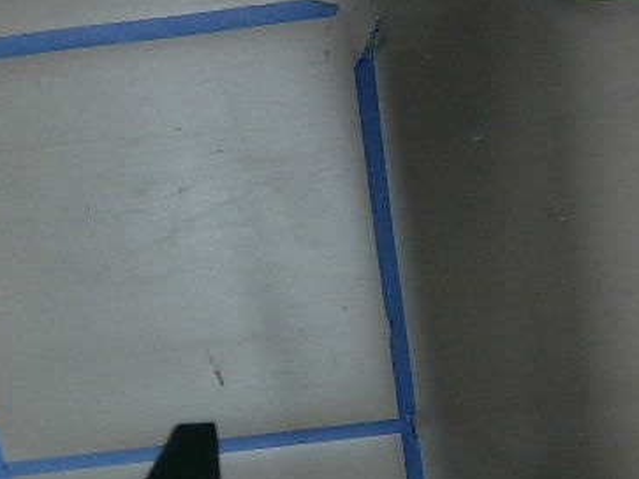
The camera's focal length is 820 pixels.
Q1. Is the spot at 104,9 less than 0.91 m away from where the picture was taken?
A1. yes

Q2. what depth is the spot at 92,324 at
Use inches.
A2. I'd estimate 18 in.

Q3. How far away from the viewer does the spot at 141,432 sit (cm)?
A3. The spot at 141,432 sits about 49 cm away.

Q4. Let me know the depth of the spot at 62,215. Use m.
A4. Estimated at 0.44 m.

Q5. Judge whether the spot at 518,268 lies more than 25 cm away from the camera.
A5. yes

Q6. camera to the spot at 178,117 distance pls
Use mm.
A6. 417 mm or so.

